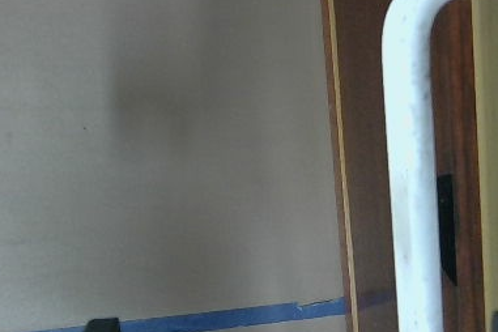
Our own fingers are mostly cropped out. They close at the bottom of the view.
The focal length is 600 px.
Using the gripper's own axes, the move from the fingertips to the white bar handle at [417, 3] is 0.027 meters to the right, 0.085 meters up and 0.005 meters back.
